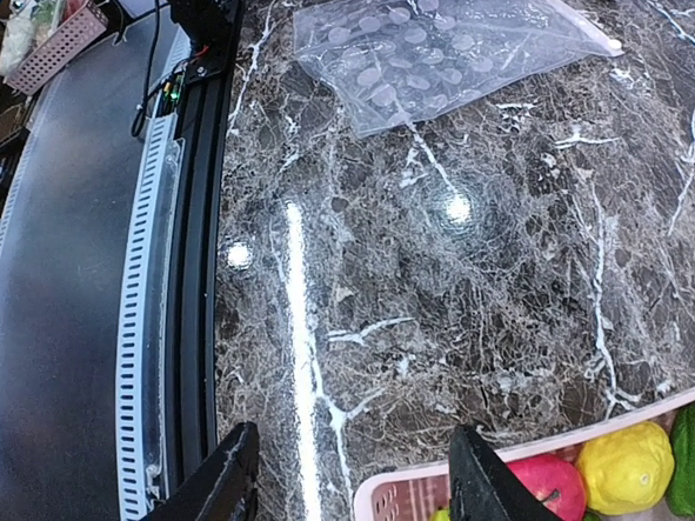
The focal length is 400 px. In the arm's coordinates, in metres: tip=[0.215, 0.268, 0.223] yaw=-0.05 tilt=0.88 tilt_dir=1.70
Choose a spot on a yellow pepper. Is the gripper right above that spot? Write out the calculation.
Yellow pepper: pixel (626, 467)
Going straight down, the gripper lands at: (415, 417)
Error right in the picture ≈ 0.131 m
Error up in the picture ≈ -0.043 m
Picture right, in the arm's axes = (cos(yaw), sin(yaw)) = (cos(-0.05), sin(-0.05)) = (0.999, -0.050)
Picture up, in the arm's axes = (-sin(yaw), cos(yaw)) = (0.050, 0.999)
Move = error right × picture right + error up × picture up = 0.131 × (0.999, -0.050) + (-0.043) × (0.050, 0.999) = (0.129, -0.050) m
Goal = tip + move = (0.215, 0.268) + (0.129, -0.050) = (0.344, 0.218) m
Length of the move = √(0.129² + (-0.050)²) = 0.138 m
Lined up (within 0.02 m)? 0.138 ≥ 0.02, so no
